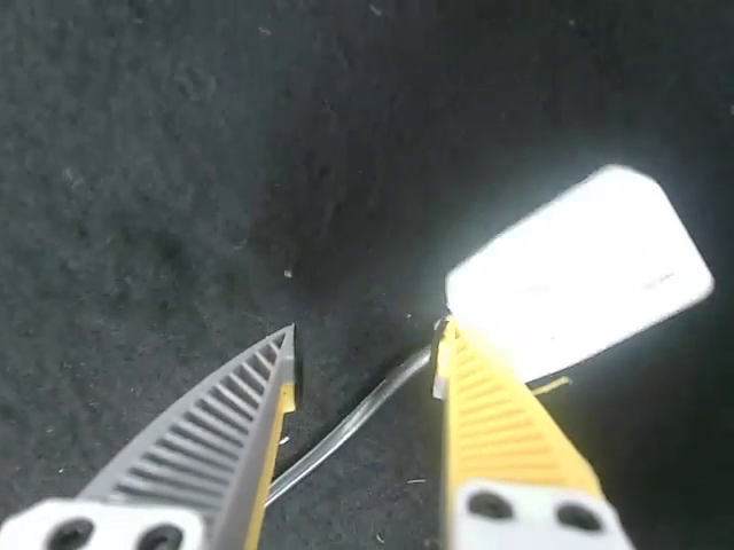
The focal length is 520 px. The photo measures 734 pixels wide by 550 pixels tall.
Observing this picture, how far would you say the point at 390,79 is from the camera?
0.12 m

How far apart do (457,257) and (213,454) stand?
0.08 metres

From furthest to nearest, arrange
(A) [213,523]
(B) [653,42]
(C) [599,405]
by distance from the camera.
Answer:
(C) [599,405] > (B) [653,42] > (A) [213,523]

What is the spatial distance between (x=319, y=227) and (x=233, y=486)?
0.232 ft

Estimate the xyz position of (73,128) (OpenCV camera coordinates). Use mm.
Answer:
(-70, -35, 132)

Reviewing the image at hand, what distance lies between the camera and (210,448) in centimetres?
8.7

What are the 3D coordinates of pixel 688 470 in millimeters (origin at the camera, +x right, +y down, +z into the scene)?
(93, 56, 145)

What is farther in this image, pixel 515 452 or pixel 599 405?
pixel 599 405

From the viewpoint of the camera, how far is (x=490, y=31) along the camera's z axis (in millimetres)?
122

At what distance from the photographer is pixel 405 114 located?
0.13m

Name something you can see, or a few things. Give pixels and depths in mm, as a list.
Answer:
- white outlet socket (574, 276): 117 mm

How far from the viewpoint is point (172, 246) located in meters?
0.14

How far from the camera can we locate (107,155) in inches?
5.24

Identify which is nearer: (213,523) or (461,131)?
(213,523)

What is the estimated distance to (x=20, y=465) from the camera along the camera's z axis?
0.16 metres

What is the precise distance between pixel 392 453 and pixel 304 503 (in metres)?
0.03

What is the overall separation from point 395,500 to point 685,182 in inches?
4.50

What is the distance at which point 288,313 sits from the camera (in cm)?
14.1
